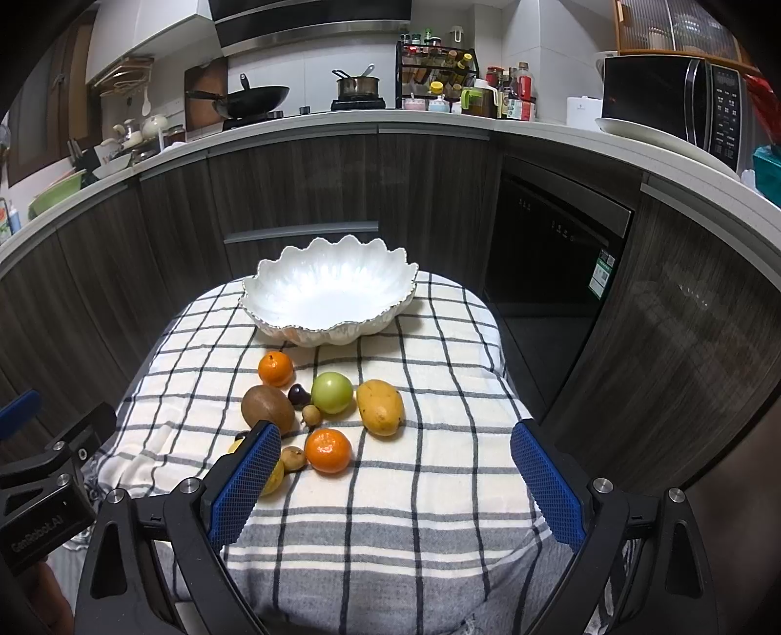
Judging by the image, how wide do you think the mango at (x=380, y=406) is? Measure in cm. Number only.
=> 4.8
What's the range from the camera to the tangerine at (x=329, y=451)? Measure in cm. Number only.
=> 26.9
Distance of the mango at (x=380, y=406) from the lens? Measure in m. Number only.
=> 0.310
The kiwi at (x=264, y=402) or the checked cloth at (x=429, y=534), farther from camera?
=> kiwi
